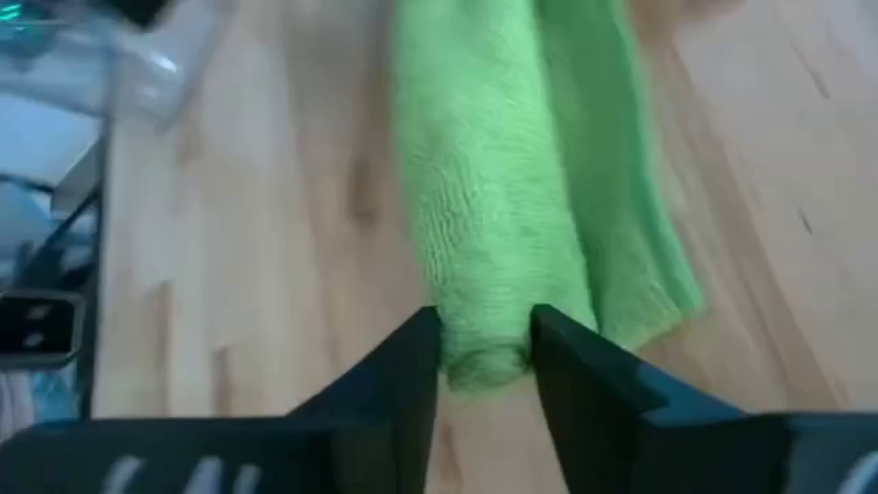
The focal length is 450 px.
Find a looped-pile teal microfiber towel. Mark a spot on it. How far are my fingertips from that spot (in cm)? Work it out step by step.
Where the fingertips would meet: pixel (486, 324), depth: about 10.9 cm
Looped-pile teal microfiber towel: pixel (543, 231), depth: about 11.3 cm
Forward = object depth - fingertip depth = 11.3 - 10.9 = 0.4 cm
Right of the fingertips: about 1.5 cm
Down from the fingertips: about -2.3 cm
Straight-line distance = sqrt(forward^2 + right^2 + down^2) = sqrt(0.4^2 + 1.5^2 + (-2.3)^2) = 2.8 cm
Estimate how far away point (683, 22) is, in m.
0.127
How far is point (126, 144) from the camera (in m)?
0.356
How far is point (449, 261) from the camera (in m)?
0.107
